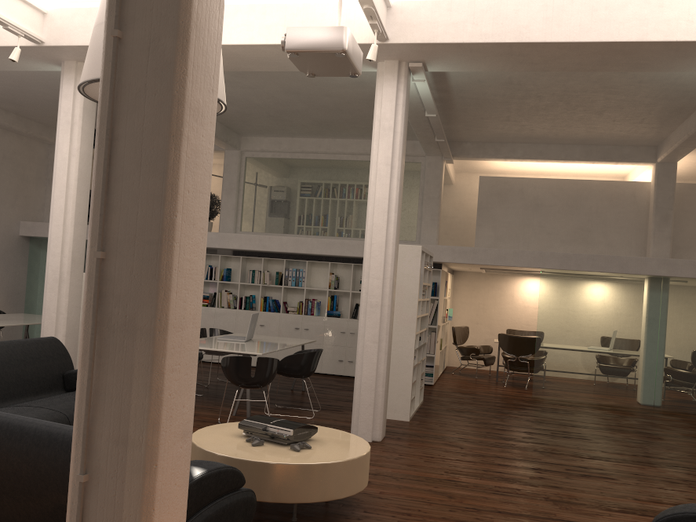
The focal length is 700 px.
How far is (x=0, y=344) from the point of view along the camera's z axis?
7.47 meters

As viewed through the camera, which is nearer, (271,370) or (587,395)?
(271,370)

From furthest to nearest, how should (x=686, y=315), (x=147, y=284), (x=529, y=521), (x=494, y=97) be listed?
(x=686, y=315), (x=494, y=97), (x=529, y=521), (x=147, y=284)

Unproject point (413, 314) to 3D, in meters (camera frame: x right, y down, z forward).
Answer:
(1.00, 0.82, 10.70)

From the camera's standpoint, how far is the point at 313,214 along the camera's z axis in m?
16.2

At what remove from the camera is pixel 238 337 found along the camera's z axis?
11868mm

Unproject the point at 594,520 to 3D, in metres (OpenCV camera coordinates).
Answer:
(2.28, 2.41, 6.44)

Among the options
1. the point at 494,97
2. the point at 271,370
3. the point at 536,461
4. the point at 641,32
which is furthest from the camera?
the point at 494,97

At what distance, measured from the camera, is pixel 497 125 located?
13.6 metres

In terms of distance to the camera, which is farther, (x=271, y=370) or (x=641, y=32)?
(x=271, y=370)

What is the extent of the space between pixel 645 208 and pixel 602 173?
3.03 metres

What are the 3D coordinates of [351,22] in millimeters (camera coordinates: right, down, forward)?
(47, -2934, 8632)

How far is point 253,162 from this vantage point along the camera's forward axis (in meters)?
16.5

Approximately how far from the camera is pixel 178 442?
3.10 m

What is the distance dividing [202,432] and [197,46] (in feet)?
13.7

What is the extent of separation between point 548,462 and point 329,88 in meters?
6.94

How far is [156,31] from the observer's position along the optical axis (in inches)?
117

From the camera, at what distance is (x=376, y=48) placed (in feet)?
26.4

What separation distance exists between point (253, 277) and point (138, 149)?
1294cm

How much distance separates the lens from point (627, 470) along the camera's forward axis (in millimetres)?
8511

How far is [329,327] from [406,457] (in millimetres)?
7089

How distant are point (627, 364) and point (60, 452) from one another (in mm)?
12583

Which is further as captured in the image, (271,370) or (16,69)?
(16,69)
